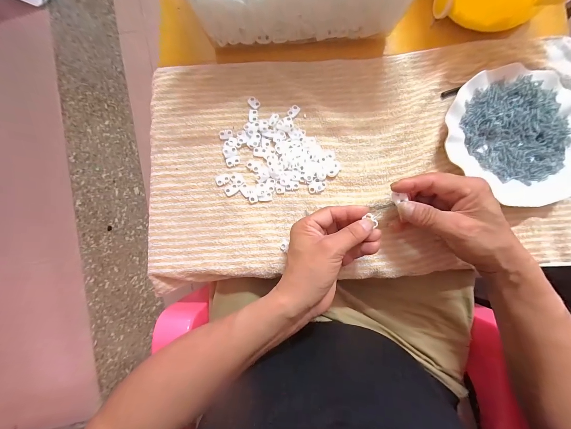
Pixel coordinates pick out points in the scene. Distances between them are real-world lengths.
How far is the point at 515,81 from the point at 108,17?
1293 mm

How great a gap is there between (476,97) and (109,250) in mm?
1013

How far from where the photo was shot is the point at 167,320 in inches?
12.78

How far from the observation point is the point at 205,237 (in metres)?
0.322

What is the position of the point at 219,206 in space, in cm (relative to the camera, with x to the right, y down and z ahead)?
(-8.8, -1.1, 32.6)

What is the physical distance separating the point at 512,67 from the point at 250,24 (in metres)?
0.348

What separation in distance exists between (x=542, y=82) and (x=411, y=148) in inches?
7.25

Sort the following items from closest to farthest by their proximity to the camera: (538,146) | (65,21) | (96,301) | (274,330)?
(274,330) < (538,146) < (96,301) < (65,21)

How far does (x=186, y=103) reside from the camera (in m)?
0.344

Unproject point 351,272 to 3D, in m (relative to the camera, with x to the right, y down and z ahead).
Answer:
(0.085, 0.075, 0.316)

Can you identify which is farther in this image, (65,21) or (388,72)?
(65,21)

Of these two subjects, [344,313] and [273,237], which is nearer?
[273,237]

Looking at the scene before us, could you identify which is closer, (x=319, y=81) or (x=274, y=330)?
(x=274, y=330)

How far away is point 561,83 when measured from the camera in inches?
13.01

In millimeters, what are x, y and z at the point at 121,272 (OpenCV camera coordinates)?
(-545, 193, 806)

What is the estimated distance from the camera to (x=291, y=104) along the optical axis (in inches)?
13.33

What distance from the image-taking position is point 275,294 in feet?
0.809

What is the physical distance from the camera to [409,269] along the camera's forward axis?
314mm

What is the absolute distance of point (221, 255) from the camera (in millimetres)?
318

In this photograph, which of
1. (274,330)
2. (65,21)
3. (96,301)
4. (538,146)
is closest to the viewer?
(274,330)

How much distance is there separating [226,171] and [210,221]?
0.072m

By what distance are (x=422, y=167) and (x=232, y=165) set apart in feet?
0.839

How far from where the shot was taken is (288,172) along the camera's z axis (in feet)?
1.067
